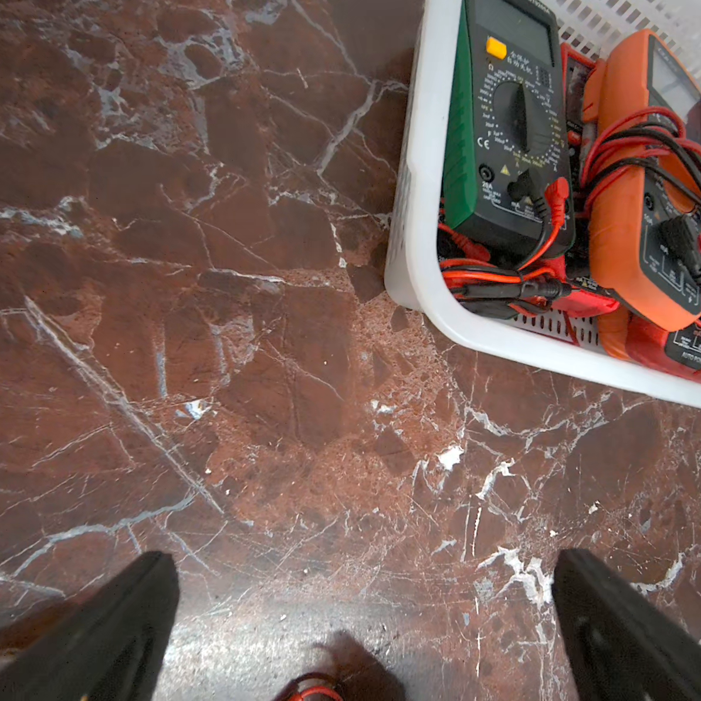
Lining the jaws up with the green-cased multimeter requires a translation of 3 inches to the right and 3 inches up.
The marble at [118, 359] lies ahead of the gripper tips, along the gripper axis, by 5 inches.
The marble at [118, 359] is positioned to the gripper's left.
In the gripper's forward direction, the gap from the tips to the green-cased multimeter measures 7 inches.
